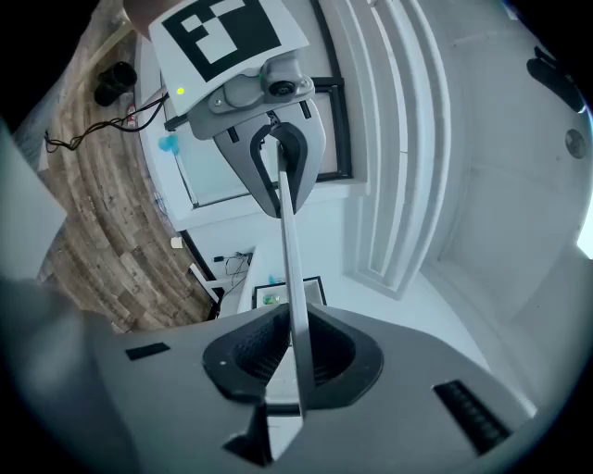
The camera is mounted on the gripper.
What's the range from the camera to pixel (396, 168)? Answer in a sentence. Pixel (396, 168) is at a depth of 0.9m.
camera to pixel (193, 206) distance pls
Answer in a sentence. The distance between the lens and pixel (193, 206) is 1.3m.
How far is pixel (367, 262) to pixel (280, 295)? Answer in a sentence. The estimated distance from pixel (280, 295) to pixel (367, 262) is 1.2m.
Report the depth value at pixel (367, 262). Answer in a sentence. Measured from the camera, pixel (367, 262) is 1.6m away.
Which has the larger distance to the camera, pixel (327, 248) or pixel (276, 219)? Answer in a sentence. Of pixel (327, 248) and pixel (276, 219), the one with the larger depth is pixel (327, 248).
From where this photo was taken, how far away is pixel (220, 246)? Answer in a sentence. Along the camera's viewing axis, pixel (220, 246) is 1.3m out.
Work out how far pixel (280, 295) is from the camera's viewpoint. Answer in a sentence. From the lens, pixel (280, 295) is about 1.0m away.
